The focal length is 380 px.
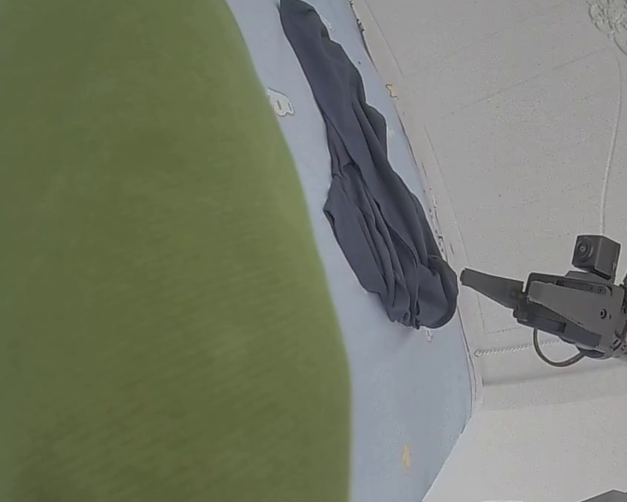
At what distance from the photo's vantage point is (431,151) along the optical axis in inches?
37.00

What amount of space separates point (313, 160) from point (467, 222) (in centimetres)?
54.1

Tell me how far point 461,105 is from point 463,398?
25.03 inches

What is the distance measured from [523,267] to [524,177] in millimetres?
189

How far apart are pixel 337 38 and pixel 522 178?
48.3 cm

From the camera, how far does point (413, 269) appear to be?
55.6 cm

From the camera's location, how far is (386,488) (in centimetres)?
43.1

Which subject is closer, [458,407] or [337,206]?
[337,206]

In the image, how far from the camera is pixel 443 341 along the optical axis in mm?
725

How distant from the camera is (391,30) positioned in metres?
0.976

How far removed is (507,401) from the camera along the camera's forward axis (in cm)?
83.8

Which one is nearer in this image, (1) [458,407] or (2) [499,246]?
(1) [458,407]

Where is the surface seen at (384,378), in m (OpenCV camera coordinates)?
(0.096, 0.158, 0.487)

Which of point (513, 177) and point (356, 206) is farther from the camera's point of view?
point (513, 177)

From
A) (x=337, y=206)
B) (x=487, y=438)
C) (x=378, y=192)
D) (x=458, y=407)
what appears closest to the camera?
(x=337, y=206)

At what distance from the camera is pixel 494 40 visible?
33.16 inches

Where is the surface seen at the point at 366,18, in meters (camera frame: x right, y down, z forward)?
(0.171, -0.626, 1.006)

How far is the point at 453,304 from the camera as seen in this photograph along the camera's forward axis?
0.588 meters

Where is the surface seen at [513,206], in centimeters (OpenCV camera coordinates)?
(44.2, -10.1, 84.8)

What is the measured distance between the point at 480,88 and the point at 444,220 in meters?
0.310

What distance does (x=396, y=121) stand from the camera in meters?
0.908

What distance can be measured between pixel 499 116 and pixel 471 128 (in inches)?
2.68

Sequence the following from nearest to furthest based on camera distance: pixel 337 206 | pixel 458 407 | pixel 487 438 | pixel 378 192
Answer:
1. pixel 337 206
2. pixel 378 192
3. pixel 458 407
4. pixel 487 438
